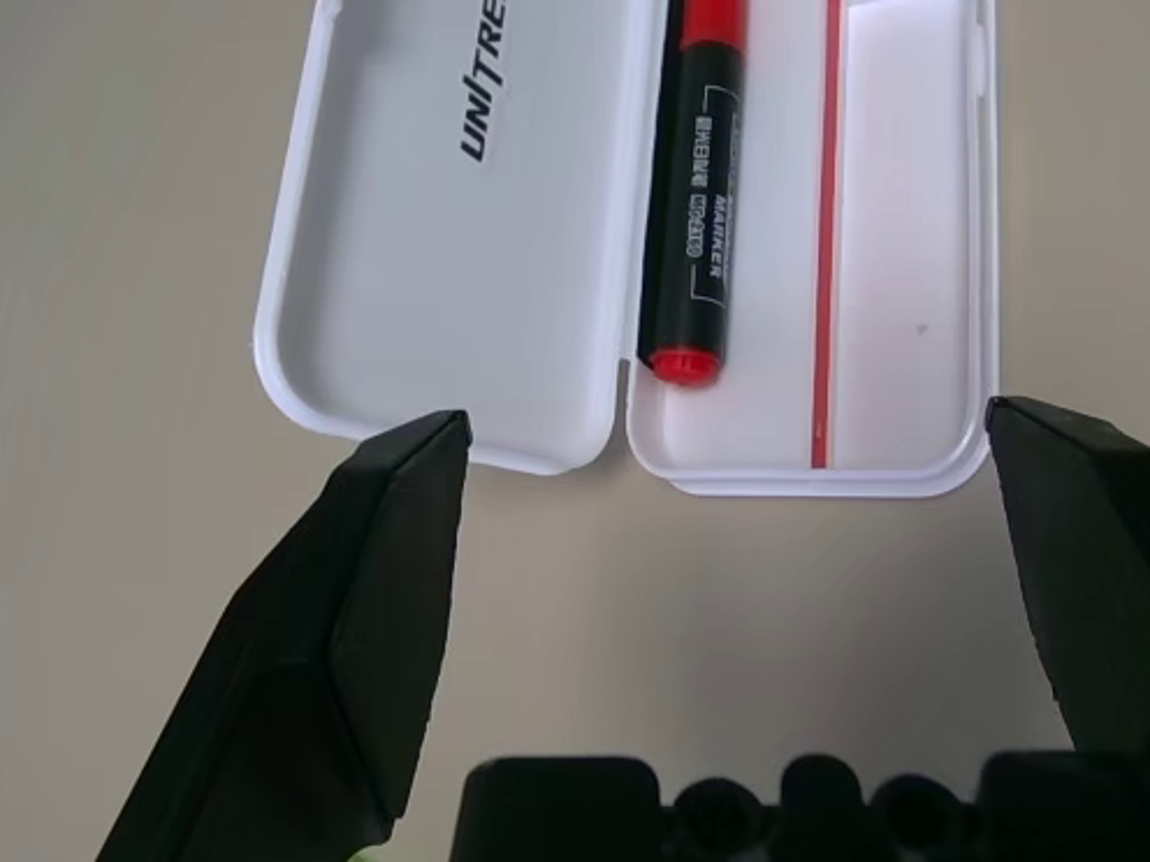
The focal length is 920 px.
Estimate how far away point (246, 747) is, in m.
0.074
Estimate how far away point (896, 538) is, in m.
0.199
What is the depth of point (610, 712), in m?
0.217
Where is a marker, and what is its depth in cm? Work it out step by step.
Position in the image: (689, 341)
Opposite edges: (671, 167), (736, 173)
Size in pixels = sqrt((736 - 671)^2 + (173 - 167)^2) = 65 px
Physical size: about 1.6 cm
Depth = focal length * physical size / size in pixels = 920 * 1.6 / 65 = 22.6 cm
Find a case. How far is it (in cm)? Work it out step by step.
Position in the image: (441, 276)
Opposite edges: (286, 170), (995, 170)
Size in pixels = 995 - 286 = 709 px
Physical size: about 15.5 cm
Depth = focal length * physical size / size in pixels = 920 * 15.5 / 709 = 20.1 cm
